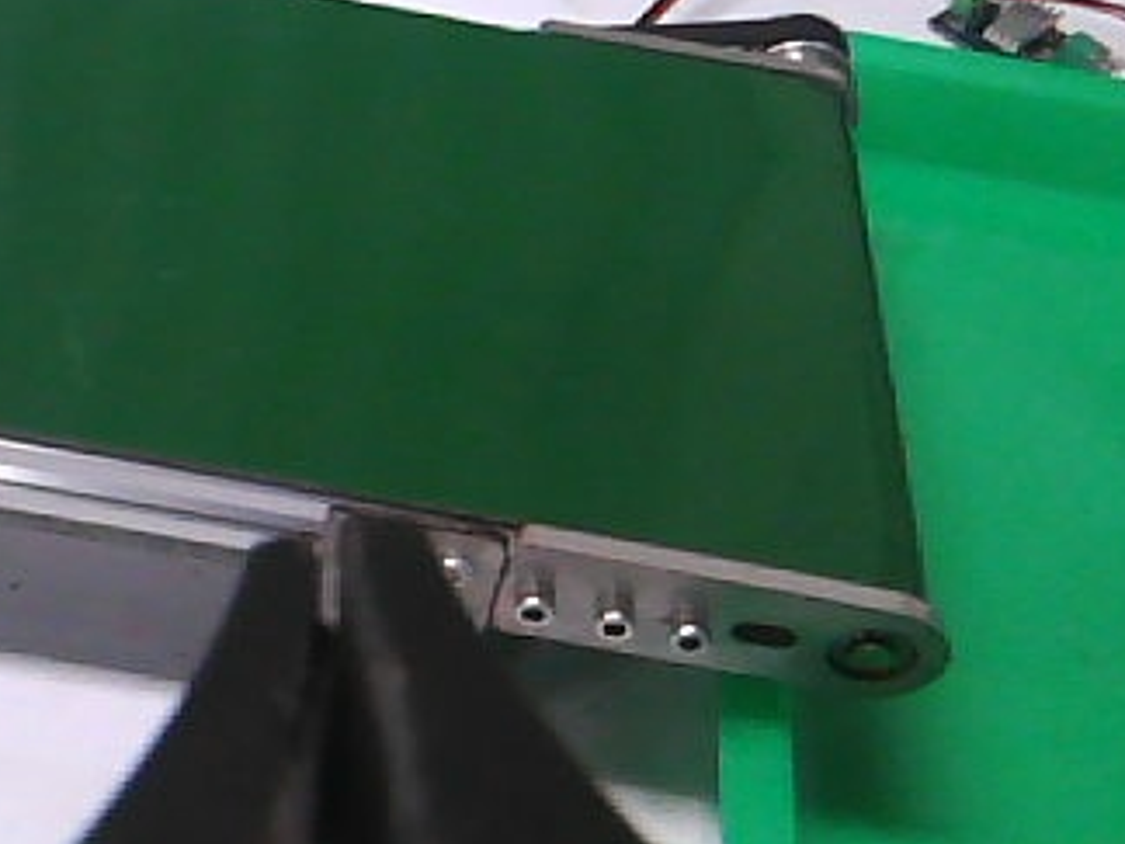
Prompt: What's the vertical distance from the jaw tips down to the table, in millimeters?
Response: 212

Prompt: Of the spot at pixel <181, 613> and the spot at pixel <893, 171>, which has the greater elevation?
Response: spot at pixel <181, 613>

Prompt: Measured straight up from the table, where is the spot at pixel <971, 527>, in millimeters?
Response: 0

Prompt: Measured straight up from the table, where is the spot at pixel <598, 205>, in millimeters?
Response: 66

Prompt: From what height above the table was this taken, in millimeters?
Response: 315

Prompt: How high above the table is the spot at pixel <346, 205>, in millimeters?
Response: 66

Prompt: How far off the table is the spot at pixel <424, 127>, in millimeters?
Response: 66

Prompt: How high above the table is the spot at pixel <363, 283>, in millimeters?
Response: 66

